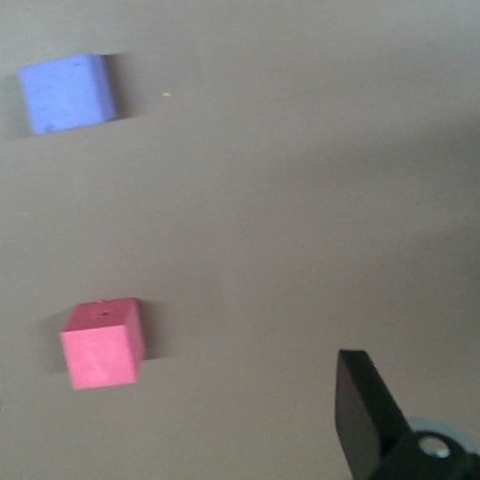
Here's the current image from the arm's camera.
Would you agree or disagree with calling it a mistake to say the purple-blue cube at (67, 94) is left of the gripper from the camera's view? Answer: disagree
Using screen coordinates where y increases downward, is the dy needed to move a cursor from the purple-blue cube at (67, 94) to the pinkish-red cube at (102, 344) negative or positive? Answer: positive
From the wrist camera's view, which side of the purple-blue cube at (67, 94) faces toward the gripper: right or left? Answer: right
